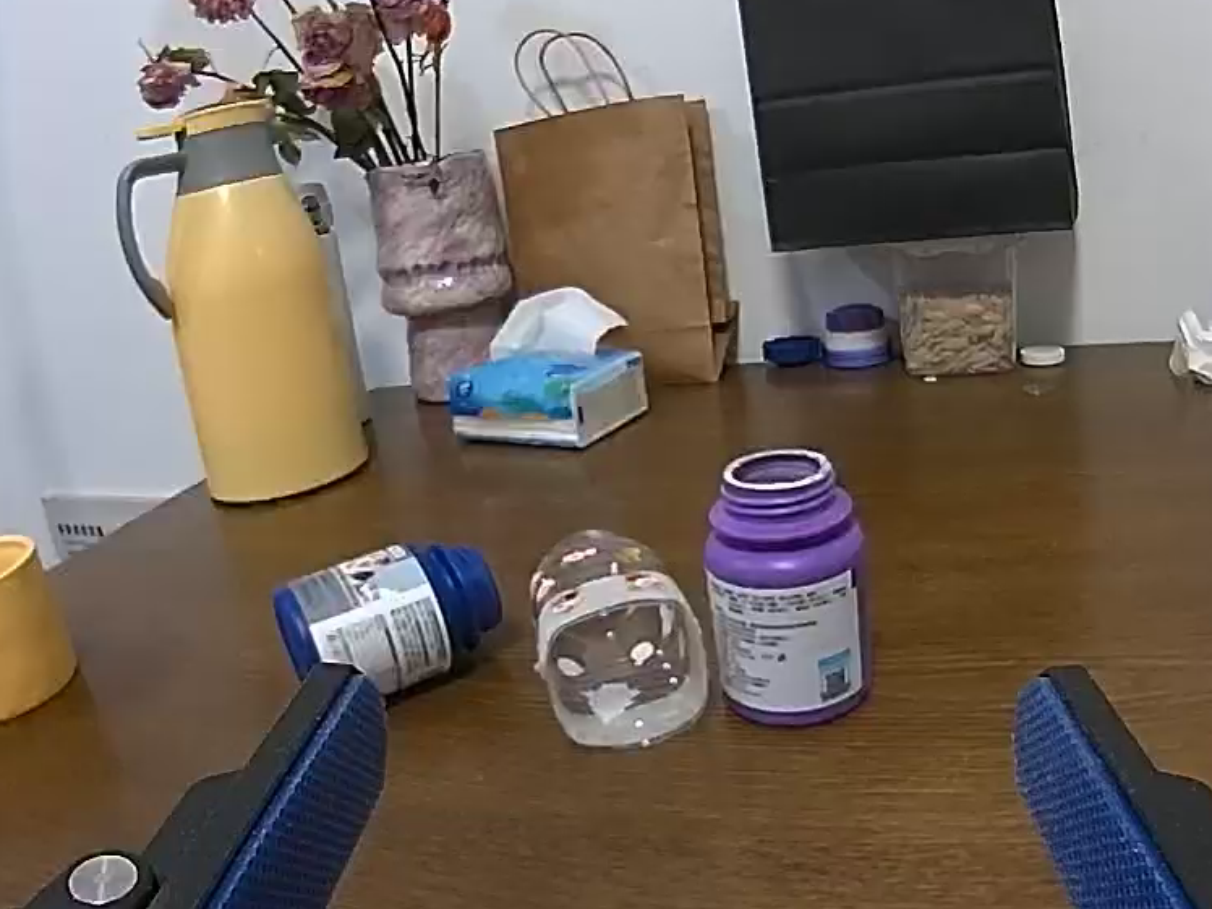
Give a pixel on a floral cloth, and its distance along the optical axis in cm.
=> floral cloth not visible
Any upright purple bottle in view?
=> yes
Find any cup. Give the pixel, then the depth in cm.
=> x=621, y=644, 36.2 centimeters
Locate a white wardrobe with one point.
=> not in frame
